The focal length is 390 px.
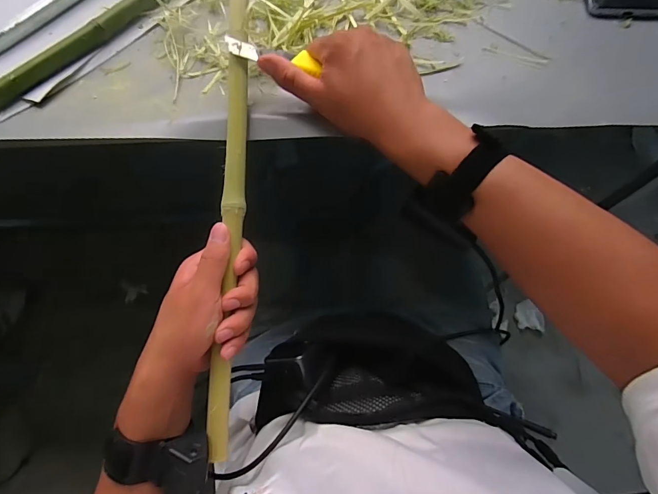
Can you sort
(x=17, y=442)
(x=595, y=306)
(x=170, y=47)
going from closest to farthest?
1. (x=595, y=306)
2. (x=170, y=47)
3. (x=17, y=442)

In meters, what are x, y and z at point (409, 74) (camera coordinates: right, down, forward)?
(0.065, -0.142, 0.321)

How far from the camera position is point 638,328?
9.34 inches

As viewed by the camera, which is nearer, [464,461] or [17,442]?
[464,461]

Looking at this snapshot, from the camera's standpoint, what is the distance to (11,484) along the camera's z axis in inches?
37.11

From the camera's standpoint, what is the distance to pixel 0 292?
1.02m

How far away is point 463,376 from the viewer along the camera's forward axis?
0.46m

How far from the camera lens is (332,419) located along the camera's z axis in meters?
0.35

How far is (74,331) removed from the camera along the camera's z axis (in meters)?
1.09

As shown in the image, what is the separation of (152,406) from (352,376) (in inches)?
8.47

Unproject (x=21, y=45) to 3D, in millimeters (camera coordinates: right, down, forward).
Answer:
(-345, -226, 412)

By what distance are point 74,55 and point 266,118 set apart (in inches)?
8.71

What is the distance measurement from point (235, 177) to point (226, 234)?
0.172 feet

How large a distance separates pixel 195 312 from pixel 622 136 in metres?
1.67

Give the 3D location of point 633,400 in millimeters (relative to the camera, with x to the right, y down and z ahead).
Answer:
(180, 90, 246)

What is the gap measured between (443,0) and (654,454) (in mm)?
439

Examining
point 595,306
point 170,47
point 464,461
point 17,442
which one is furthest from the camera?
point 17,442

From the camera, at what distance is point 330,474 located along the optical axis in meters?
0.29

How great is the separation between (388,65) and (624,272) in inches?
8.57

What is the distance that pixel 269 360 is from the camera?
43.0 centimetres

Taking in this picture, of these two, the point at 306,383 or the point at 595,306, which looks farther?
the point at 306,383

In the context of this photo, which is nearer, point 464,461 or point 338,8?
point 464,461

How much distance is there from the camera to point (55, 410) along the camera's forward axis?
1.03m
